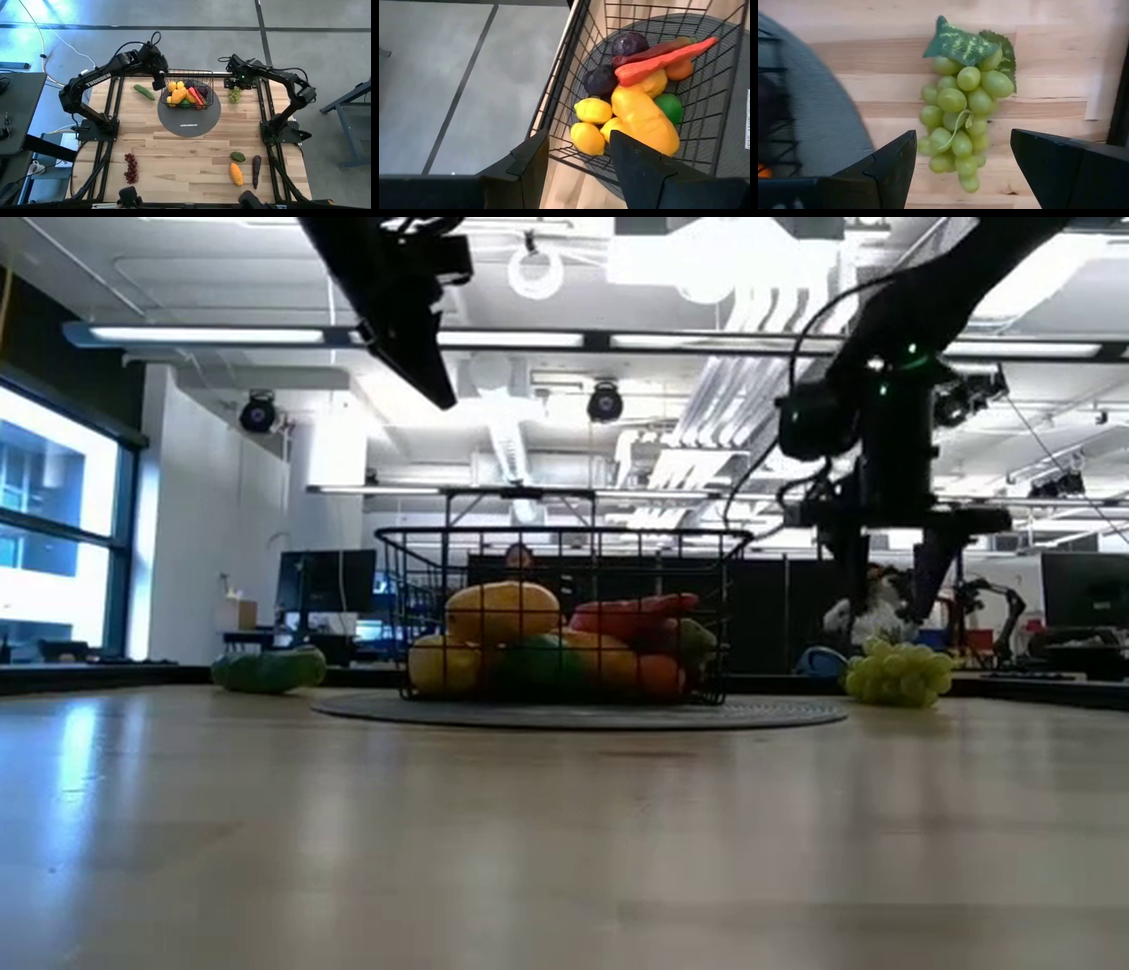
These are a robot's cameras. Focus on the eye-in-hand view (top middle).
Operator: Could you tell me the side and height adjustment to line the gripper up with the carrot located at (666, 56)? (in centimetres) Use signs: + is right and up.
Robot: [14.2, 2.9]
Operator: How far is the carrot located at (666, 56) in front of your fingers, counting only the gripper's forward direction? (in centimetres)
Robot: 19.5
